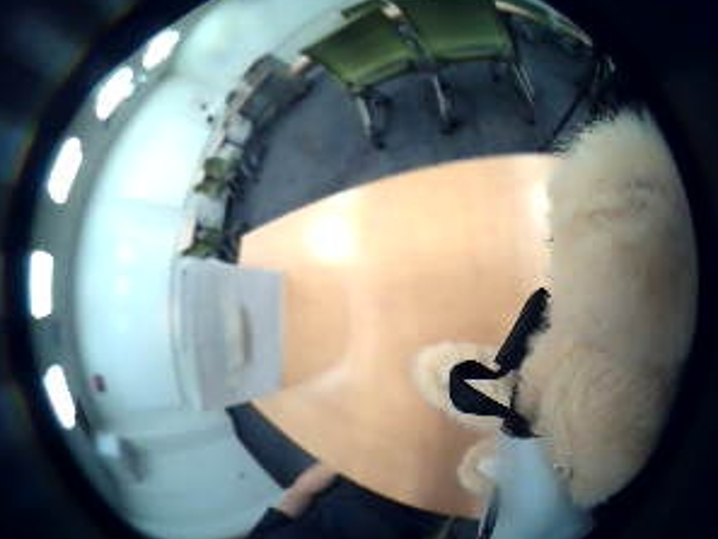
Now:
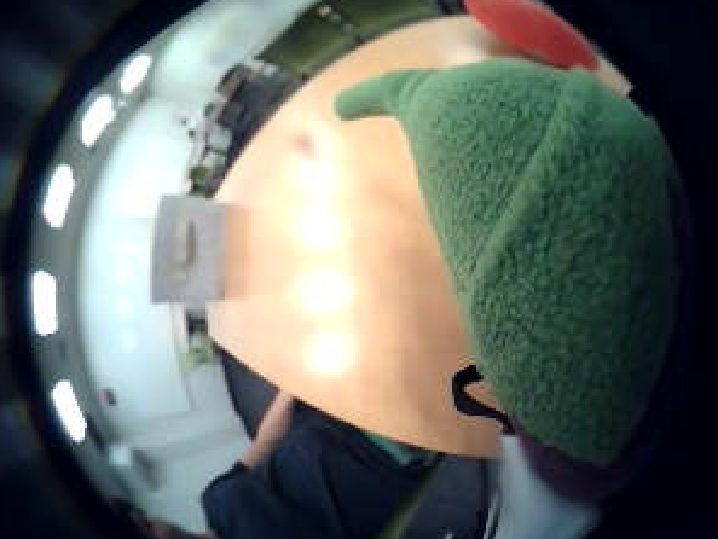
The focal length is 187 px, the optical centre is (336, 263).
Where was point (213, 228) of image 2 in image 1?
[274, 307]
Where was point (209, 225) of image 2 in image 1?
[269, 305]
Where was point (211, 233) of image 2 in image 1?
[272, 313]
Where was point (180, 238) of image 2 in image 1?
[236, 328]
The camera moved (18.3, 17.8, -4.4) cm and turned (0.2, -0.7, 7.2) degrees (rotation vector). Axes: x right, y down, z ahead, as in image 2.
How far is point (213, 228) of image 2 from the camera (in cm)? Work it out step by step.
In image 1: (274, 307)
Lens distortion: too large to triangulate
Depth ≈ 38.1 cm
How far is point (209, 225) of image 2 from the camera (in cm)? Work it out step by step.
In image 1: (269, 305)
Lens distortion: too large to triangulate
Depth ≈ 37.2 cm
